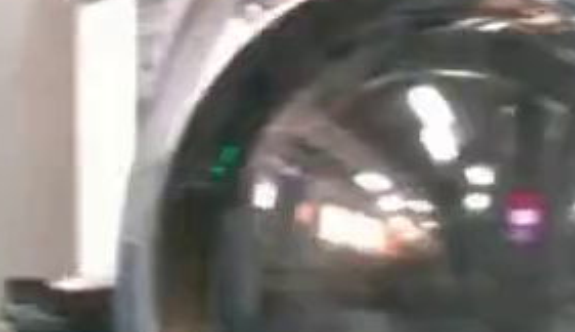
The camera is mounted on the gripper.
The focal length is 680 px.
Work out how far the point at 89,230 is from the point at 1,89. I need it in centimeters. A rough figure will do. approx. 65 centimeters
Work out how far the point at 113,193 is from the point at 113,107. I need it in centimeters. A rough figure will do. approx. 28 centimeters
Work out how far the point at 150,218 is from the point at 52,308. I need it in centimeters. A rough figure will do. approx. 125 centimeters
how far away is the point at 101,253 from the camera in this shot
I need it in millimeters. approx. 2275 millimeters
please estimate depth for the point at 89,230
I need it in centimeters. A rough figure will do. approx. 234 centimeters
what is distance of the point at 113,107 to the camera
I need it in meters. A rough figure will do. approx. 2.25 meters
